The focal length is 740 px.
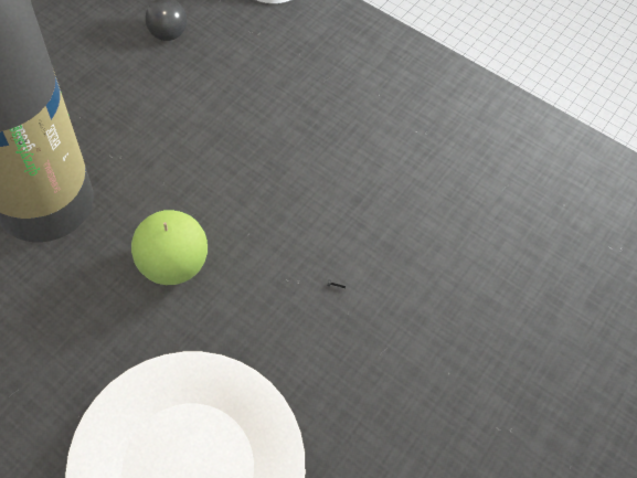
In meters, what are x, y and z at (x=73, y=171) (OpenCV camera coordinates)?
(-0.203, -0.056, 0.607)

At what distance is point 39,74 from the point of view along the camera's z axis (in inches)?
19.98

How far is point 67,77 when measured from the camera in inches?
29.24

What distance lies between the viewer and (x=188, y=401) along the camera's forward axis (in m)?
0.58

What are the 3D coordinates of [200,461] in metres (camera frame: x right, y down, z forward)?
(-0.090, 0.169, 0.561)

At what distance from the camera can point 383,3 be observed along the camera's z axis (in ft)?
6.25

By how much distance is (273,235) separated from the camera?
2.197 feet

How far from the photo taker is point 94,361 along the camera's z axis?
23.52 inches

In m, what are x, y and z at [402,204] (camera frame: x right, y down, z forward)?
(0.078, -0.032, 0.697)

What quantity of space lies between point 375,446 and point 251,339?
133 millimetres

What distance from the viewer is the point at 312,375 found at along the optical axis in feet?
1.99

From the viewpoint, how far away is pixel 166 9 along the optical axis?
743 mm

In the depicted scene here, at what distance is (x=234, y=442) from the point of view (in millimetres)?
571
